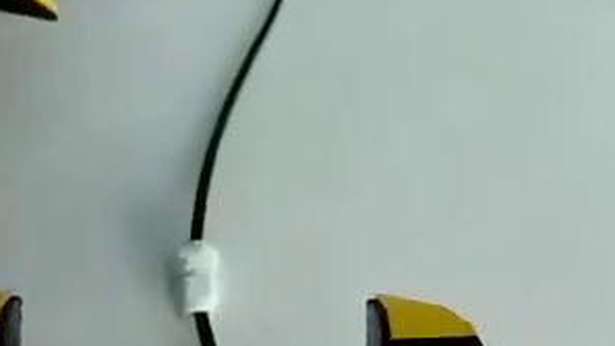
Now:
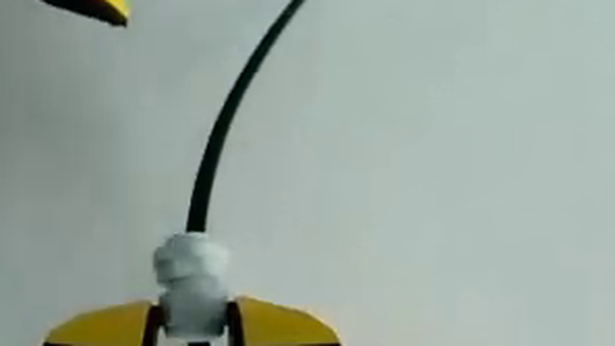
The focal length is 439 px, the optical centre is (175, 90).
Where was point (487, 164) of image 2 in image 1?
[402, 168]
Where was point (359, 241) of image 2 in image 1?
[287, 234]
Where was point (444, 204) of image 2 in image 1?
[362, 201]
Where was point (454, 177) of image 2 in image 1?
[371, 179]
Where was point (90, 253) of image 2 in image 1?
[53, 253]
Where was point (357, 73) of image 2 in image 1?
[285, 98]
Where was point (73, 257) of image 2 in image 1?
[38, 257]
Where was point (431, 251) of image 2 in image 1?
[353, 240]
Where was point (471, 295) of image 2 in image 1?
[392, 276]
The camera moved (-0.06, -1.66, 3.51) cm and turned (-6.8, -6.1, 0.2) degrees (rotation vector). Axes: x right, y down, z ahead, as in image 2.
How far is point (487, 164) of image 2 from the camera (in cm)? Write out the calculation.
Match in image 1: (402, 168)
Lens distortion: too large to triangulate
Depth by eye: about 15.6 cm
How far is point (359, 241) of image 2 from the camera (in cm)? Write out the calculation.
Match in image 1: (287, 234)
Lens distortion: too large to triangulate
Depth by eye: about 15.9 cm
